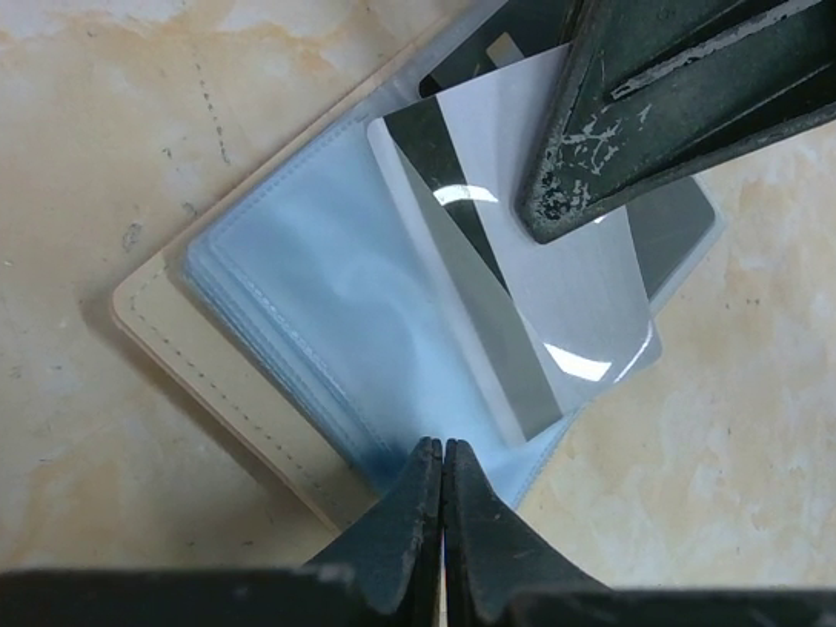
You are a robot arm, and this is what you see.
Input: Is the card at (x=547, y=306) to the left of the robot's fingers?
Output: no
Input: The holder at (x=289, y=306) stays put; if you carried the card at (x=547, y=306) there, would you move it right or left across the image?
Output: left
Input: If we drive the gripper forward 0.026 m, do the fingertips stop short of the point where they'd be even with the holder at (x=289, y=306)?
Output: no
